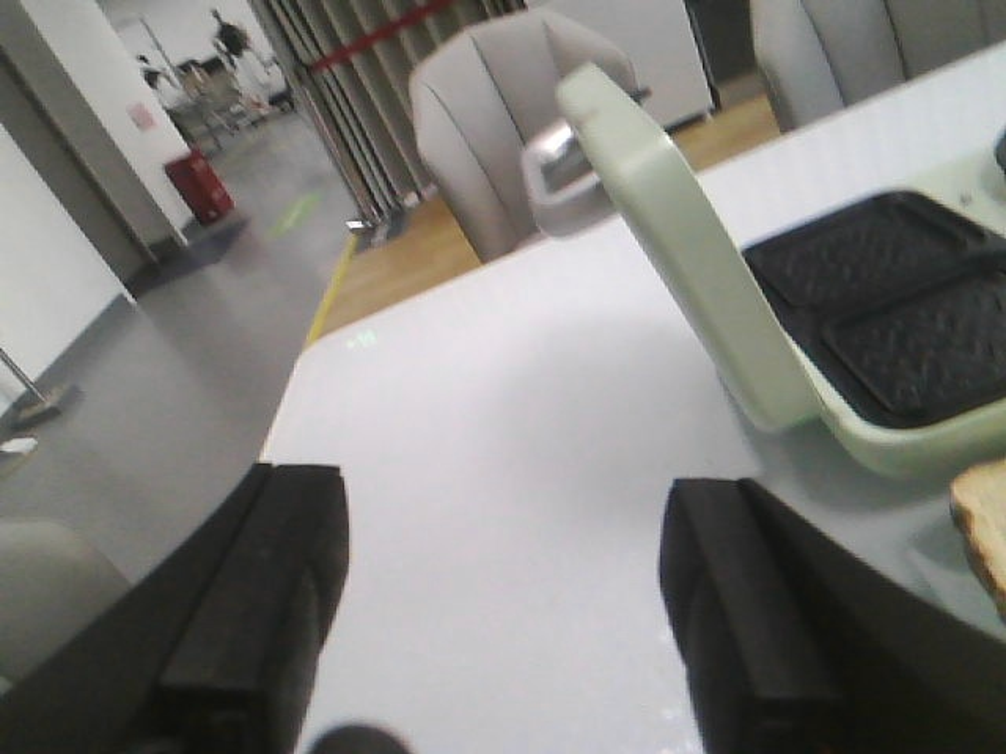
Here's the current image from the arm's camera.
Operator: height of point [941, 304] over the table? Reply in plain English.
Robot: Relative to the table, the height of point [941, 304] is 5.4cm.
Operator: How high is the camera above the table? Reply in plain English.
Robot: The camera is 33.9cm above the table.
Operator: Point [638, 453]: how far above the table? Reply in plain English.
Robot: Relative to the table, the height of point [638, 453] is 0.0cm.
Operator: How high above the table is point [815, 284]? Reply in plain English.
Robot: Measured up from the table, point [815, 284] is at 5.4cm.
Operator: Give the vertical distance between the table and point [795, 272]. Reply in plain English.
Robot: Point [795, 272] is 5.3cm above the table.
